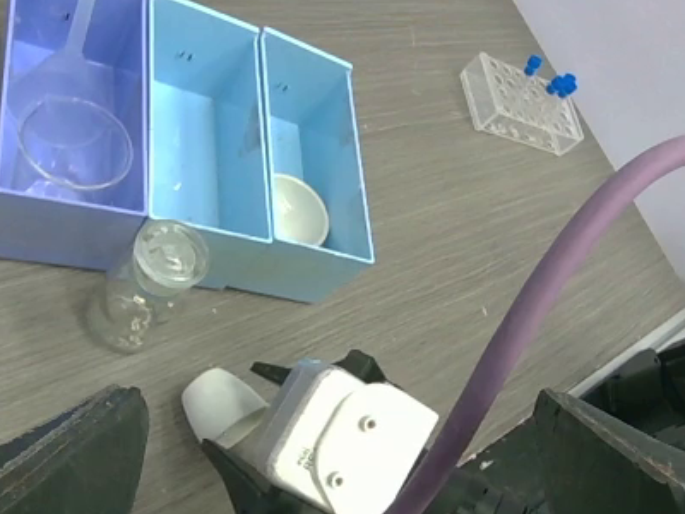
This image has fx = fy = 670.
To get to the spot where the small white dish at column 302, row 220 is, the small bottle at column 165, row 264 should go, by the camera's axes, 57 mm to the right, 43 mm up and 142 mm forward.
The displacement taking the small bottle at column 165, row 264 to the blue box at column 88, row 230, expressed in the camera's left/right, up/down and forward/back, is 49 mm to the left, 21 mm up and 26 mm forward.
